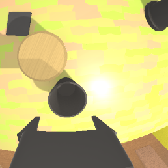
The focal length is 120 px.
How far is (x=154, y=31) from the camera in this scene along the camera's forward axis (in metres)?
0.293

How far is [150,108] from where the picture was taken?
360mm

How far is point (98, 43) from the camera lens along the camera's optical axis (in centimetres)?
27.1

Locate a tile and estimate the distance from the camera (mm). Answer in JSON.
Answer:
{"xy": [18, 23], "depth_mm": 216}

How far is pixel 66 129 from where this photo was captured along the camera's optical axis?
319mm

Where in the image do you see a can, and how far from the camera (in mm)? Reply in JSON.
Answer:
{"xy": [42, 56], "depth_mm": 152}

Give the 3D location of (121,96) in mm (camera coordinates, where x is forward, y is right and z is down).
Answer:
(322, 104, 36)

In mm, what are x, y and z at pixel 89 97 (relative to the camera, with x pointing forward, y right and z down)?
(303, 14, 34)

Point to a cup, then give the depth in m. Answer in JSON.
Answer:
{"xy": [67, 98], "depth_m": 0.277}

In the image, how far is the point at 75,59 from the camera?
0.271 meters

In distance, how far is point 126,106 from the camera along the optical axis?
13.21 inches

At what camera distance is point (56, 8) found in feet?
0.753

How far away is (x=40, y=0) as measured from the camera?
21.6cm
